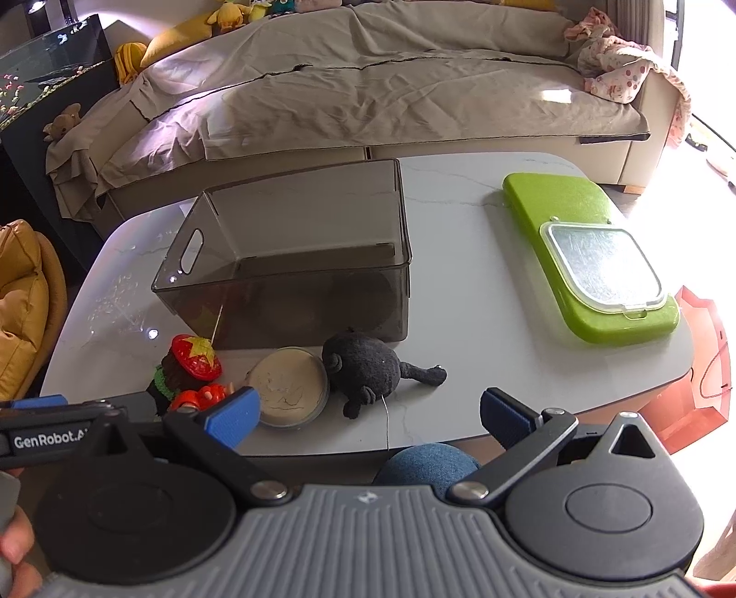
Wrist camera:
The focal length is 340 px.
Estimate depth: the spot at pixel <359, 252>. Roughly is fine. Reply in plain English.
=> The spot at pixel <359, 252> sits about 0.55 m away.
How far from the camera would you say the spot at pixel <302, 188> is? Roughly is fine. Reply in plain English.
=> About 0.48 m.
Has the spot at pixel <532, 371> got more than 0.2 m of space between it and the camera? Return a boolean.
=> True
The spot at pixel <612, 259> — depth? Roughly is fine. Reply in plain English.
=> Depth: 0.44 m.
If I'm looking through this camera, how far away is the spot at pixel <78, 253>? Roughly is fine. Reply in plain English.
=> It's about 1.16 m away.
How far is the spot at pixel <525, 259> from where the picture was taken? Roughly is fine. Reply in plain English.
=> About 0.50 m from the camera.
